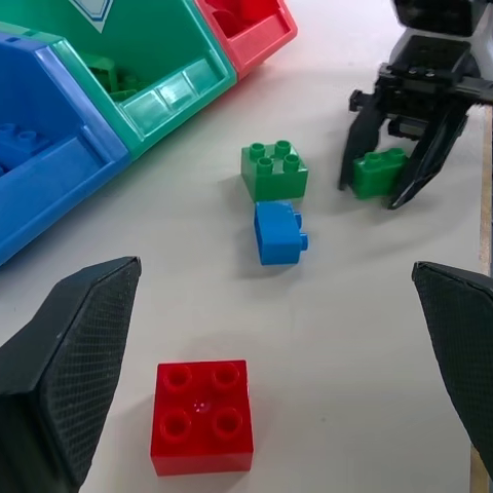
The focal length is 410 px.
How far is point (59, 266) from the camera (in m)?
0.201
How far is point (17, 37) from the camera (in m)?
0.200
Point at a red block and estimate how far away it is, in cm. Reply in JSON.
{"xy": [202, 416], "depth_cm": 12.7}
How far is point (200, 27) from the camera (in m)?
0.275
